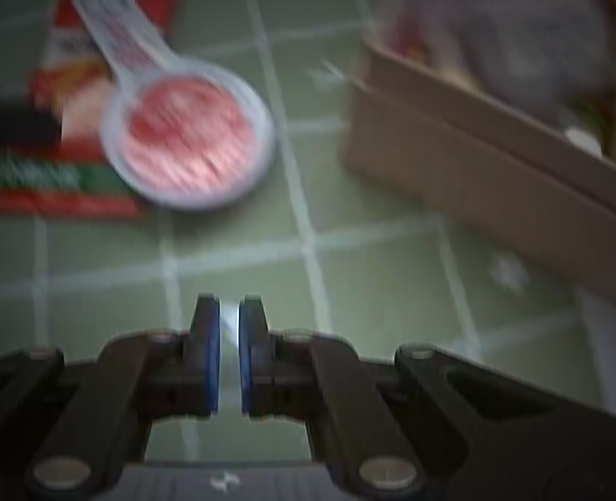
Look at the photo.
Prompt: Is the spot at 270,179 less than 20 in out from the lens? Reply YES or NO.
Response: YES.

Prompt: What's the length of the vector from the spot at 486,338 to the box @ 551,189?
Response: 2.3 in.

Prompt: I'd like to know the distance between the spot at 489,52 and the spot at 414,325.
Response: 3.8 in.

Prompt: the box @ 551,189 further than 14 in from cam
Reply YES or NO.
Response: NO.

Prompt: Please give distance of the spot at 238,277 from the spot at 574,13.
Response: 6.4 in.

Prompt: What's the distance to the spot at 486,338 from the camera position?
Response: 7.4 in.

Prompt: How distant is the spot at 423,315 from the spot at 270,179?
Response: 2.9 in.

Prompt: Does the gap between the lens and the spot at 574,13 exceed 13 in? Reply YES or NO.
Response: NO.

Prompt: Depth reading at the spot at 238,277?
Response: 7.6 in.

